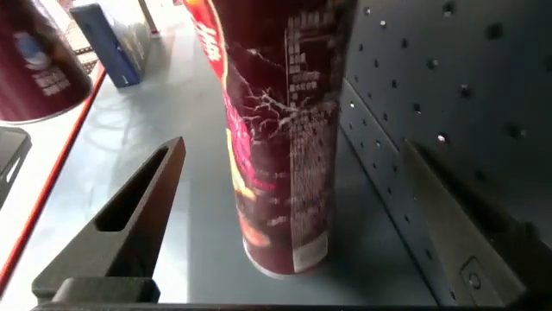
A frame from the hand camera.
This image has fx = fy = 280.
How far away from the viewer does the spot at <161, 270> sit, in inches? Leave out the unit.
8.3
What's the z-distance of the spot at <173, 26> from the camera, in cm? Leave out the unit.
52.5
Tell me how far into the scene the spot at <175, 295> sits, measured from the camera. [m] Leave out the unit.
0.197
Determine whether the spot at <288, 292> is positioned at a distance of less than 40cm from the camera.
Yes.
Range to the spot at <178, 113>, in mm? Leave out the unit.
337
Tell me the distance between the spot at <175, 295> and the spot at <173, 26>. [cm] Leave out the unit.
48.6
